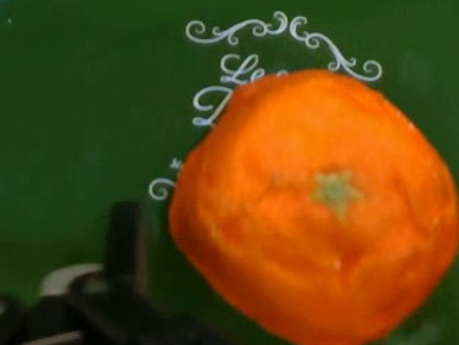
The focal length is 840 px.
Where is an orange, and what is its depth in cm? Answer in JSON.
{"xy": [315, 207], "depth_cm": 18.0}
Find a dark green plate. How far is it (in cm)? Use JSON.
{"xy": [42, 16], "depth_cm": 23.3}
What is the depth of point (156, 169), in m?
0.227
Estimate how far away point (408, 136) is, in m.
0.186
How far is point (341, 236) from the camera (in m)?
0.178
